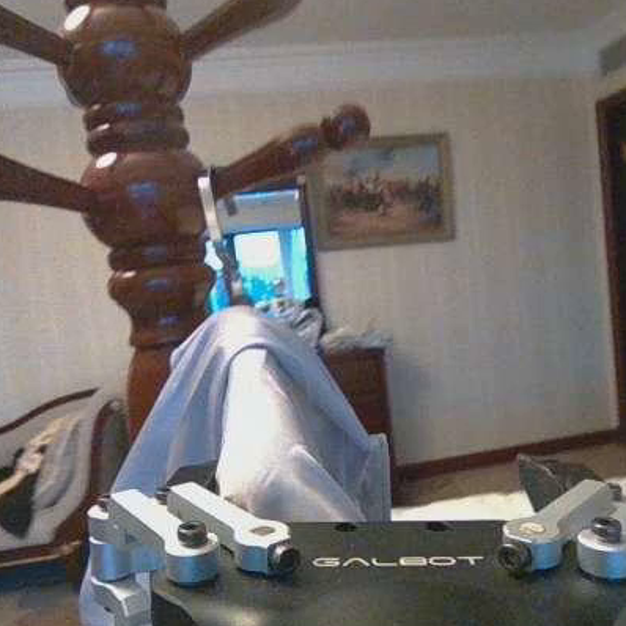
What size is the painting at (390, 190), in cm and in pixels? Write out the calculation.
Real size: about 81.3 cm
Edge pixels: (311, 197), (449, 185)
Size in pixels = sqrt((449 - 311)^2 + (197 - 185)^2) = 139 px
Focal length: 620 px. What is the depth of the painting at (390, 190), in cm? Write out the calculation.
Depth = focal length * real size / size in pixels = 620 * 81.3 / 139 = 362.6 cm
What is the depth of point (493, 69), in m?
3.622
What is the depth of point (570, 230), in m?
3.792
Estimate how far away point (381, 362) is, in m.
3.118
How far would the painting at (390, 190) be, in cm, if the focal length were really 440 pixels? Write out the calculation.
Depth = focal length * real size / size in pixels = 440 * 81.3 / 139 = 257.4 cm
